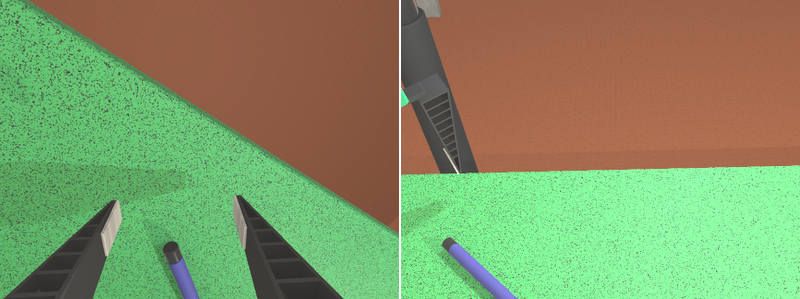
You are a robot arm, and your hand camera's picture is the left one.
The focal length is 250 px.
the spot at pixel 323,19 range from camera (millimeters): 1047
the spot at pixel 286,194 distance from lens (millimeters): 238
the marker at 180,270 distance from lens (millimeters): 235
depth reading for the spot at pixel 376,126 (millimeters): 1294
sensor-to-spot at pixel 76,212 distance (millimeters): 211
measured depth of the spot at pixel 336,171 (millimeters): 1370
